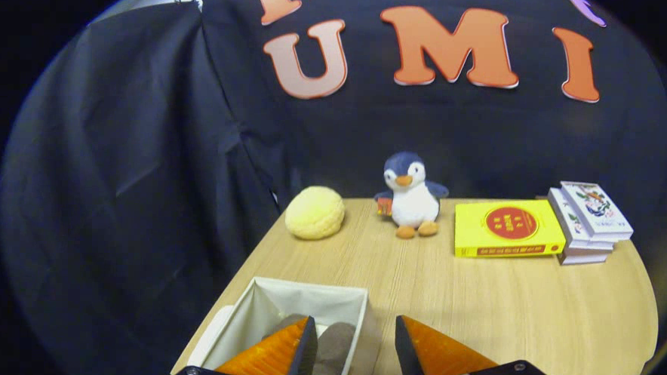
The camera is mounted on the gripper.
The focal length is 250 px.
Which is farther from the spot the photo was taken from, the yellow book at x=508, y=228 or the wooden table at x=511, y=316?
yellow book
Can you see whether the yellow fuzzy ball at x=315, y=213 or the storage box at x=353, y=373 is farther from the camera?
yellow fuzzy ball
What's the depth to the plush penguin at x=411, y=195, in cm? No need to be exact. Just the number.
58
What does the yellow fuzzy ball at x=315, y=213 measure across, in cm? No need to be exact. Just the number.
16
